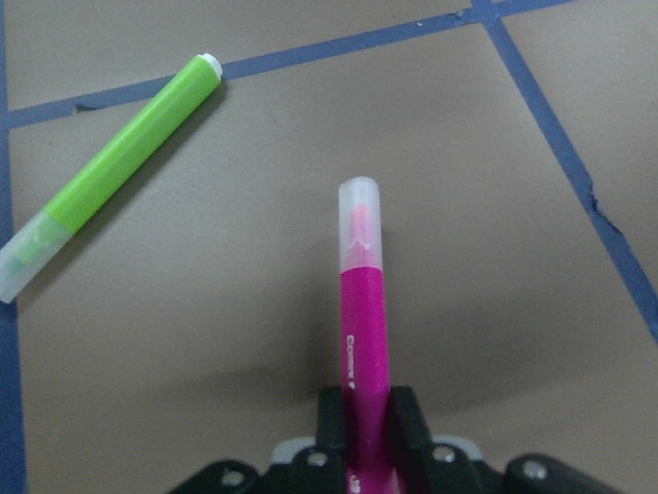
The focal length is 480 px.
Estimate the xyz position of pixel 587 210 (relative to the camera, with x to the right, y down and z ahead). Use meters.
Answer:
(0.106, -0.015, 0.198)

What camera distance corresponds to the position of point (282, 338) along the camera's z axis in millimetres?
180

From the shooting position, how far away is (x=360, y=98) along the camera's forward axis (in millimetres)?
221

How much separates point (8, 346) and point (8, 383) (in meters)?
0.01

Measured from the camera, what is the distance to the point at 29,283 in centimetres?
18.9

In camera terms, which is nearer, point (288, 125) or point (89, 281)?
point (89, 281)

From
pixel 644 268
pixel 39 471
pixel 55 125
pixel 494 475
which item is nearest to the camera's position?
pixel 494 475

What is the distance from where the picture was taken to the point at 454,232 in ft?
0.64

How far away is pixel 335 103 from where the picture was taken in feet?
0.72

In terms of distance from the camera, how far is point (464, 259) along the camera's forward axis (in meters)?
0.19

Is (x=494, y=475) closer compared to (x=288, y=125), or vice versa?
(x=494, y=475)

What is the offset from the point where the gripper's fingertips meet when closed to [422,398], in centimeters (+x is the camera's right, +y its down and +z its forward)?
(2.1, -0.3, 1.1)

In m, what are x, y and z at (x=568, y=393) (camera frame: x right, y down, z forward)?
(0.085, 0.053, 0.171)

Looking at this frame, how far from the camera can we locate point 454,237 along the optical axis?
0.638 feet

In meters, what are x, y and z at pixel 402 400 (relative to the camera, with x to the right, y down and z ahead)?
(0.022, 0.047, 0.146)

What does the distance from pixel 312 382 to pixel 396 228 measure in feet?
0.23

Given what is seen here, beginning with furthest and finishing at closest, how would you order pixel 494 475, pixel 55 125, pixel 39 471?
1. pixel 55 125
2. pixel 39 471
3. pixel 494 475

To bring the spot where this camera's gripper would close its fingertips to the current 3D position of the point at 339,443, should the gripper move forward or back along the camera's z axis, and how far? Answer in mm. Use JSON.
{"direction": "back", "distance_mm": 37}

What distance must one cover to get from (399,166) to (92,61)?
0.516 feet

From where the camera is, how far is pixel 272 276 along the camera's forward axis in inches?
7.44

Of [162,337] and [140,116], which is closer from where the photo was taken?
[162,337]

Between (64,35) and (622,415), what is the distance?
0.30 meters

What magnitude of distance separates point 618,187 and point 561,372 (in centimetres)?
8.5

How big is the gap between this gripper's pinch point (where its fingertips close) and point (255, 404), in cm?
4.0

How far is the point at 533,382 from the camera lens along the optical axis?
0.568 feet

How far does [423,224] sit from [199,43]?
0.464 feet

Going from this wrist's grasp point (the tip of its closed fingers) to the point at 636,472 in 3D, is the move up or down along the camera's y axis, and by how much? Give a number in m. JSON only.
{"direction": "down", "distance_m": 0.019}
